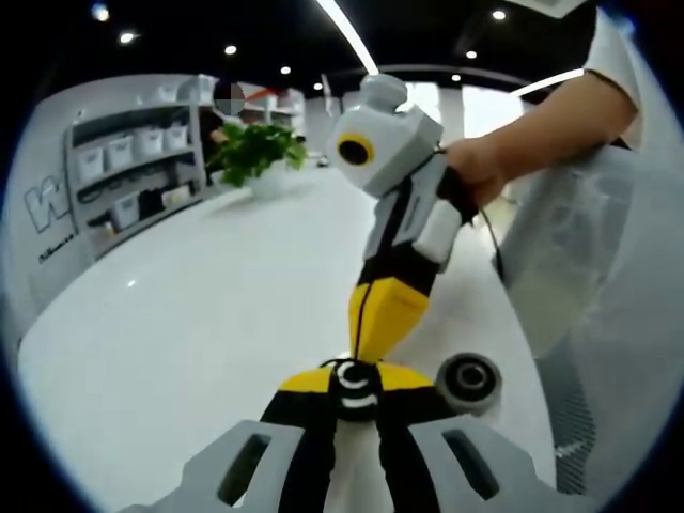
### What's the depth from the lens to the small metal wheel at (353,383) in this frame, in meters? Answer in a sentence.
The camera sees the small metal wheel at (353,383) at a depth of 0.118 m.

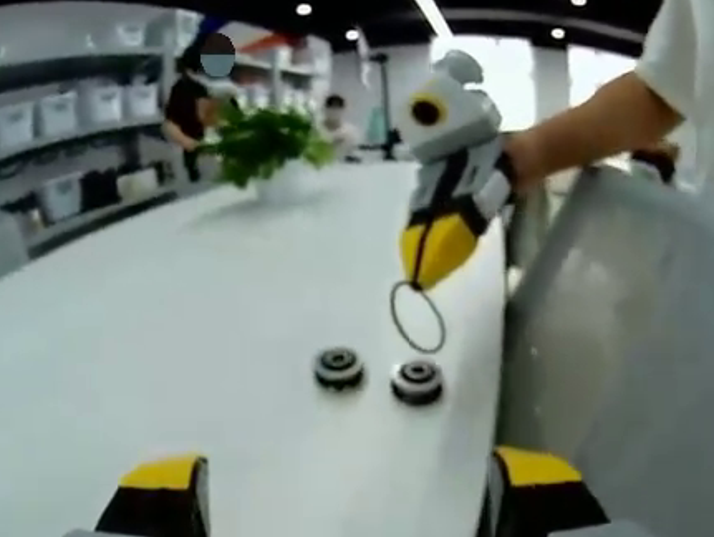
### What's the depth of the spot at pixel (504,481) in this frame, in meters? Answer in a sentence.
The camera sees the spot at pixel (504,481) at a depth of 0.082 m.

